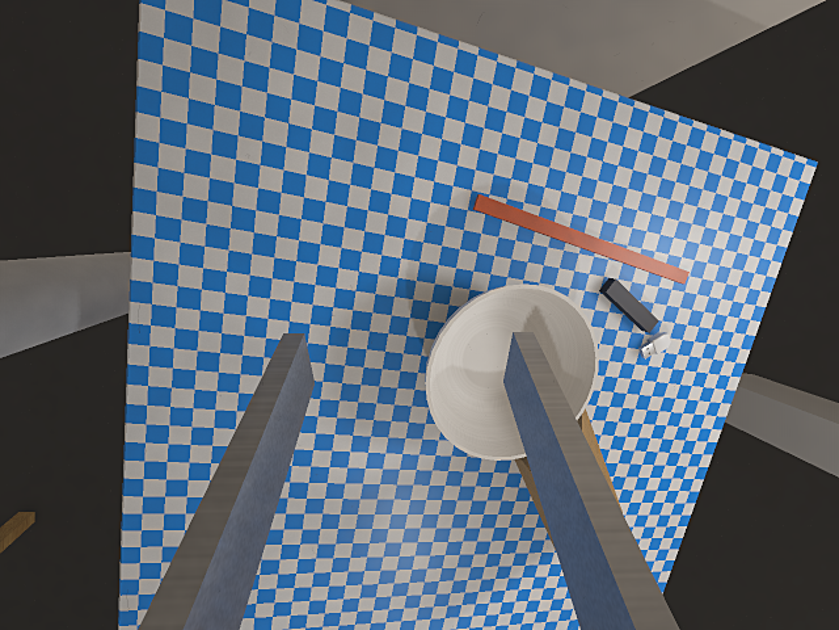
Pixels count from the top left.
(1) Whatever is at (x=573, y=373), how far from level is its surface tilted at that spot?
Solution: about 64°
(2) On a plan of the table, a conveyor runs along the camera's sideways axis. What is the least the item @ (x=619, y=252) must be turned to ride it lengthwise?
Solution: about 17°
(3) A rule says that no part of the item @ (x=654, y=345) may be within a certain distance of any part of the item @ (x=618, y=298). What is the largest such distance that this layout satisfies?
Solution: about 1.0 cm
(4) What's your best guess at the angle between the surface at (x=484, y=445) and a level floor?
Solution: about 73°
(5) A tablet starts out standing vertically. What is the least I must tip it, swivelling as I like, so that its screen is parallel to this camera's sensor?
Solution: about 73°
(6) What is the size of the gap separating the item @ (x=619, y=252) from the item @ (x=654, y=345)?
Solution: about 4.8 cm
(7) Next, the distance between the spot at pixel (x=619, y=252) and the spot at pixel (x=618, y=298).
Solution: about 4.0 cm
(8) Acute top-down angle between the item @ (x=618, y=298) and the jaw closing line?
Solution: about 38°
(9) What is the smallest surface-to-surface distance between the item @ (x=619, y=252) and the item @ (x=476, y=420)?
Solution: about 5.4 cm
